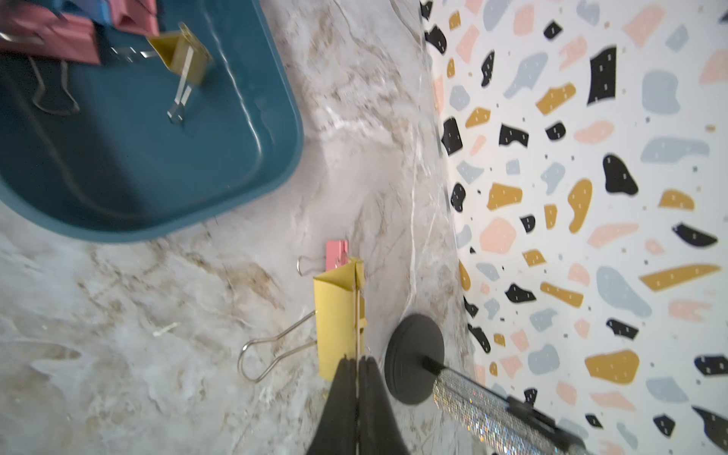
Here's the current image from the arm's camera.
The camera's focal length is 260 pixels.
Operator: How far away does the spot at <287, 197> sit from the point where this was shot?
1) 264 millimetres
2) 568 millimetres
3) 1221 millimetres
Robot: 1) 264 millimetres
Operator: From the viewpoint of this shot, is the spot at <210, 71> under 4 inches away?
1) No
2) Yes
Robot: 1) No
